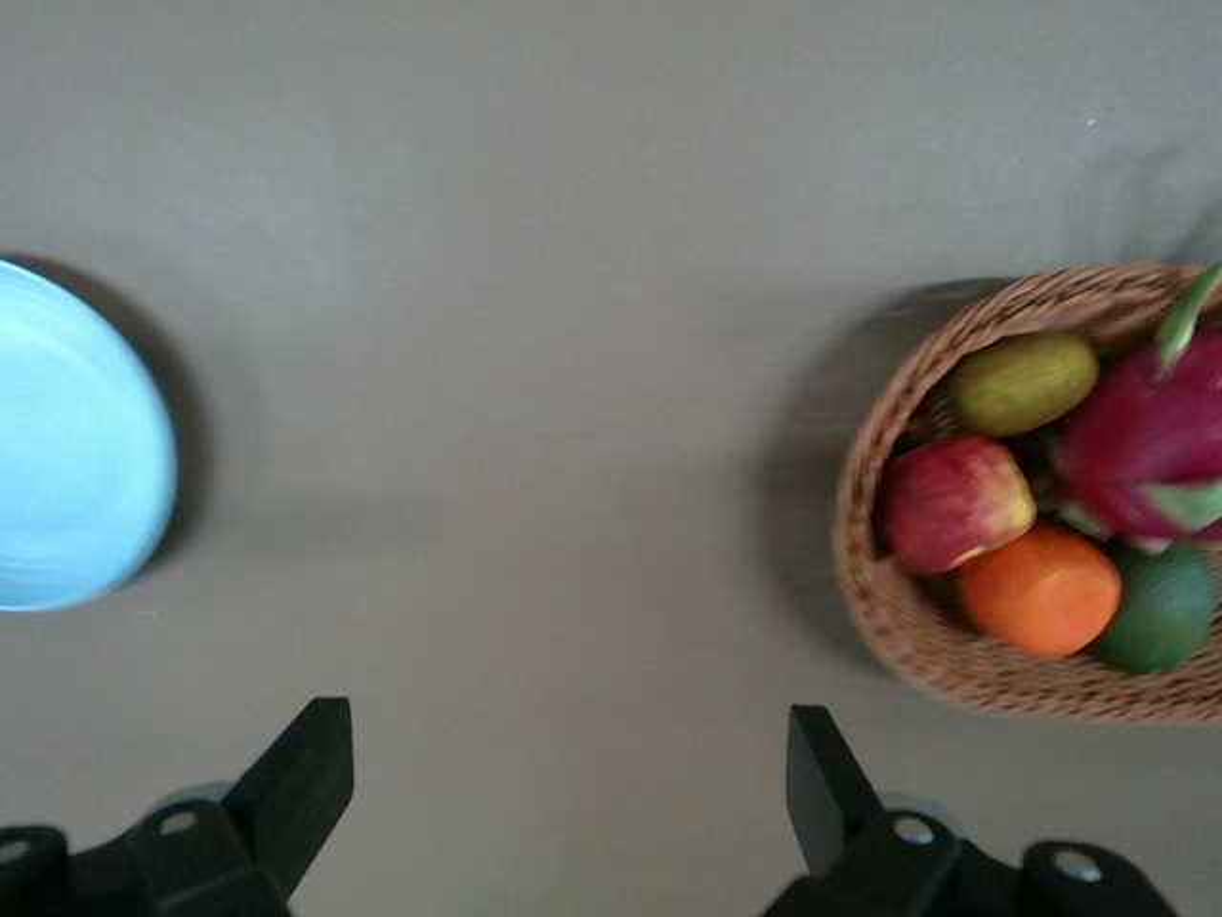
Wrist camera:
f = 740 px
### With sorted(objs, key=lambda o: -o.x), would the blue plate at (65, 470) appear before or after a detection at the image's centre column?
after

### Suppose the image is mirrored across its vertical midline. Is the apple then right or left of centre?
left

